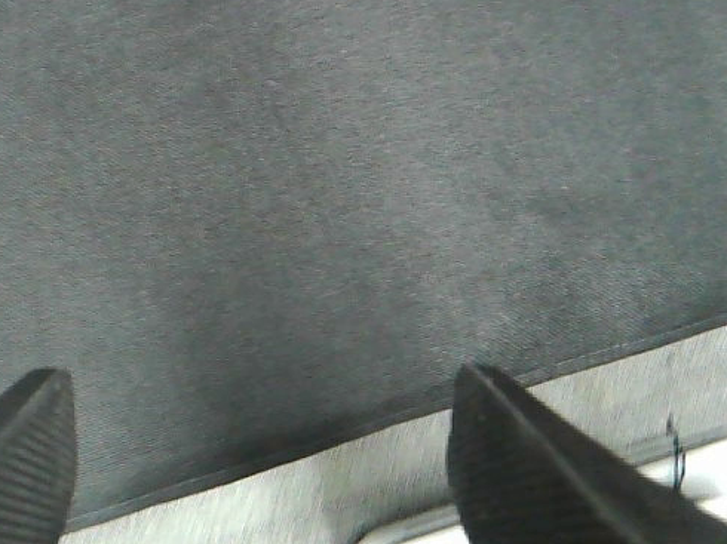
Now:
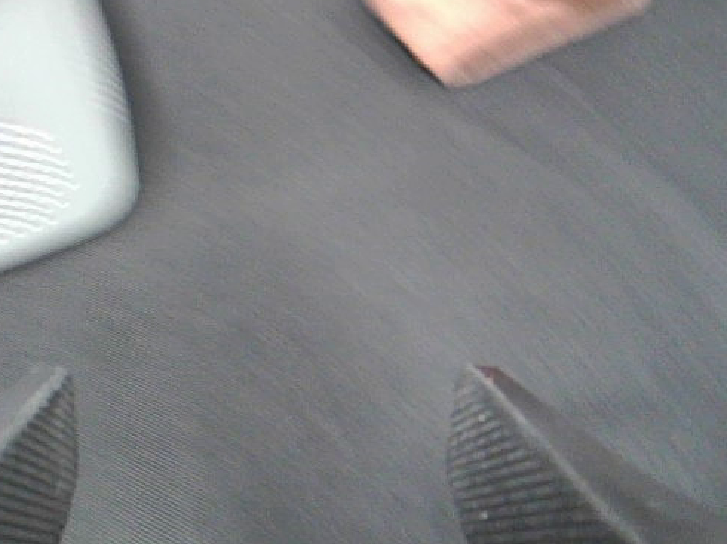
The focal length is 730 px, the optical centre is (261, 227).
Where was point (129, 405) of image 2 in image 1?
[84, 165]
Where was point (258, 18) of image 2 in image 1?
out of view
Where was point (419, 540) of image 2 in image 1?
[377, 321]
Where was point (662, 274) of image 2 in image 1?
[670, 65]
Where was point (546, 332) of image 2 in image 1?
[537, 120]
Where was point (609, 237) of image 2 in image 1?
[625, 15]
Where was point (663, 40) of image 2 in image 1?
out of view
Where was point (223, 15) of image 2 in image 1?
out of view
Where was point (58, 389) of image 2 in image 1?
on the gripper
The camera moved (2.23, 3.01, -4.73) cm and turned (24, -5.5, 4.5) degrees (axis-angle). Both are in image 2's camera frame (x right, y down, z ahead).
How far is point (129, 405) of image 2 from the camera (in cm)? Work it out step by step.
In image 1: (84, 165)
Lens distortion: small
With the camera's turn undone = (84, 165) rotated by (-24, 5.5, -4.5) degrees = (158, 491)
Shift in y = 491 - 405 = 86 px
Pixels from centre = 491 - 227 = 264 px
Depth = (focal length * move down - pixels from centre * move ahead) / shift = (730 * 3.01 - 264 * (-4.73)) / 86 = (2197.3 - (-1248.72)) / 86 = 3446.02 / 86 = 40.1 cm
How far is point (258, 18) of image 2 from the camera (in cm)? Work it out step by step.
In image 1: out of view, so can't triangulate
Estimated depth ~ 59.9 cm
